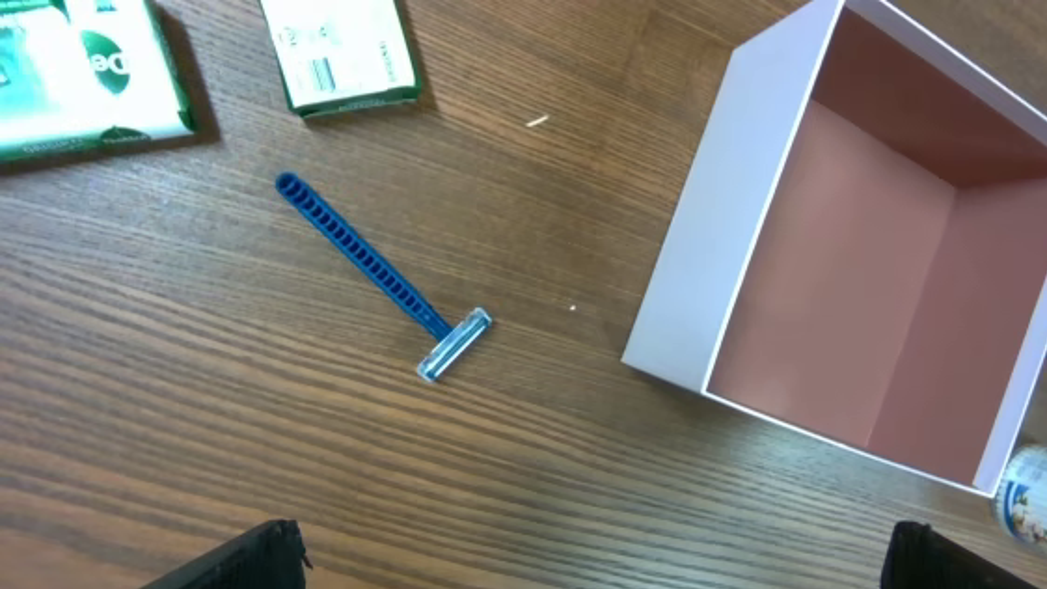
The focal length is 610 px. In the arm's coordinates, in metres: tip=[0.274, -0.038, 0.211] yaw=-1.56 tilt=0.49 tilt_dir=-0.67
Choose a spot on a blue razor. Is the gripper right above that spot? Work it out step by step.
Blue razor: pixel (453, 338)
Going straight down, the gripper lands at: (456, 367)
Gap right in the picture ≈ -0.002 m
Gap up in the picture ≈ 0.016 m
Picture right, in the arm's axes = (cos(yaw), sin(yaw)) = (cos(-1.56), sin(-1.56)) = (0.011, -1.000)
Picture up, in the arm's axes = (-sin(yaw), cos(yaw)) = (1.000, 0.011)
Move = gap right × picture right + gap up × picture up = -0.002 × (0.011, -1.000) + 0.016 × (1.000, 0.011) = (0.016, 0.002) m
Goal = tip + move = (0.274, -0.038) + (0.016, 0.002) = (0.290, -0.036) m
Length of the move = √(0.016² + 0.002²) = 0.016 m
Lined up (within 0.02 m)? 0.016 < 0.02, so yes
